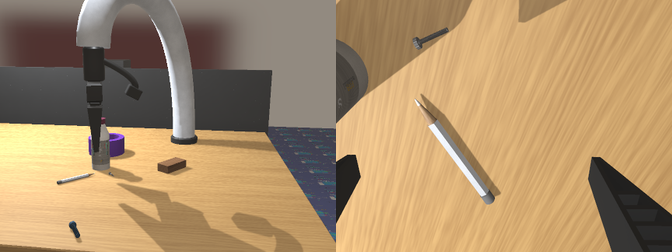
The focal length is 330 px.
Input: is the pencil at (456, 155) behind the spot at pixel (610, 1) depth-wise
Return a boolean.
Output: True
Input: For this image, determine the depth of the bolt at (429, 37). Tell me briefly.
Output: Approximately 0.191 m.
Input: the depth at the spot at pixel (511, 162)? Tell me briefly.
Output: About 0.237 m from the camera.
